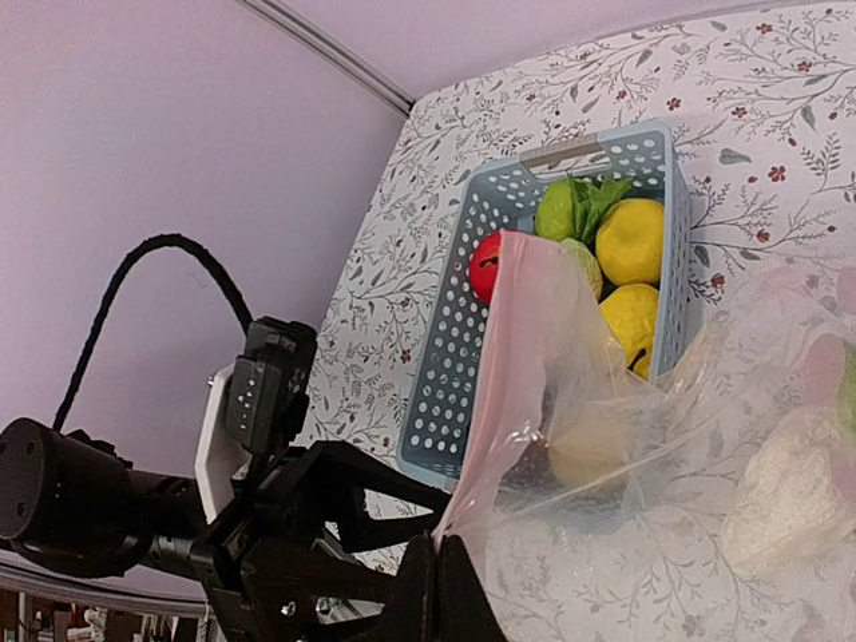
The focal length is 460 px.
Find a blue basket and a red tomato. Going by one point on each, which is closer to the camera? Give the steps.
Blue basket: at (503, 194), depth ≈ 44.3 cm
Red tomato: at (483, 273), depth ≈ 40.1 cm
Depths: 40.1 < 44.3
Answer: red tomato
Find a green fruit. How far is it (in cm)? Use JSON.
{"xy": [554, 220], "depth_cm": 36.6}
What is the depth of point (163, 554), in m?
0.181
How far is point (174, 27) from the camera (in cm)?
54.3
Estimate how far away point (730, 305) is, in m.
0.294
